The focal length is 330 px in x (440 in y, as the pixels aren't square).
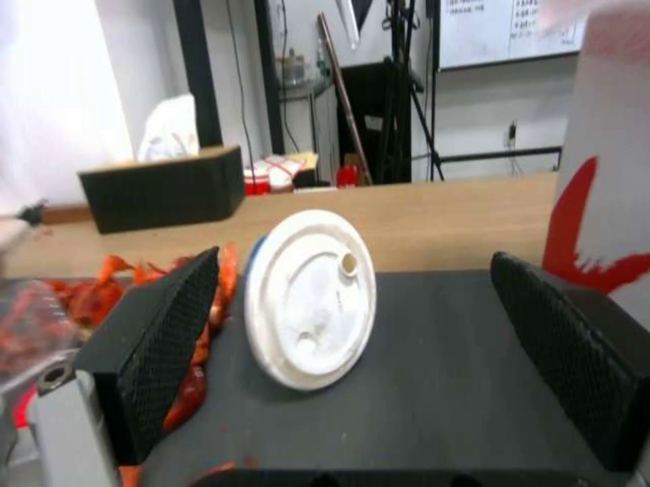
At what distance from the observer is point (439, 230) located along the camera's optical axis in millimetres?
406

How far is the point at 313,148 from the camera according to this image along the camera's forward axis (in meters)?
1.66

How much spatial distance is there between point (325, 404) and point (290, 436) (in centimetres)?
2.8

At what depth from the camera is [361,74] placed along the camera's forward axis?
238.4 centimetres

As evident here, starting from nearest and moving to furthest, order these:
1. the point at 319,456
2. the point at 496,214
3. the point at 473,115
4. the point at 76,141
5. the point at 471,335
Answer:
the point at 319,456, the point at 471,335, the point at 496,214, the point at 76,141, the point at 473,115

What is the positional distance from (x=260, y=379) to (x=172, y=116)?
0.41 metres

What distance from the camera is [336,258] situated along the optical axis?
21.5cm

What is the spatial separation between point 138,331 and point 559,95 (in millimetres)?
2832

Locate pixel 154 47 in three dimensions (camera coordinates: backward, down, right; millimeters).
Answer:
(-674, -309, -356)

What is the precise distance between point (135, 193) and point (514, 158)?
257.8 cm

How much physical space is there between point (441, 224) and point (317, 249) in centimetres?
26.0

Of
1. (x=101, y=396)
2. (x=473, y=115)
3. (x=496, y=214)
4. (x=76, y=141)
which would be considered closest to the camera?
(x=101, y=396)

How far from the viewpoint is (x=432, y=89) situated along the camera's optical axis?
2.16 m

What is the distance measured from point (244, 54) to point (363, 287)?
97.4 centimetres

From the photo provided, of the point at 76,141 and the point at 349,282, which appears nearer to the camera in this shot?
the point at 349,282

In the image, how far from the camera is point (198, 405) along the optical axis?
22.8cm

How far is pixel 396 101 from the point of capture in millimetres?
1848

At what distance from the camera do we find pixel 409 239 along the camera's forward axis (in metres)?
0.40

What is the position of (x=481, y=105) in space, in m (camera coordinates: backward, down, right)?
(-2.329, -0.747, 1.097)

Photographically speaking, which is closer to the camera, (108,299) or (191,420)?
(191,420)

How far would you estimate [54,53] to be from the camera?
0.52m

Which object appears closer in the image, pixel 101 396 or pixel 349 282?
pixel 101 396

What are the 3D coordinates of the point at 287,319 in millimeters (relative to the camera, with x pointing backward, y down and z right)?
(-207, 35, -25)
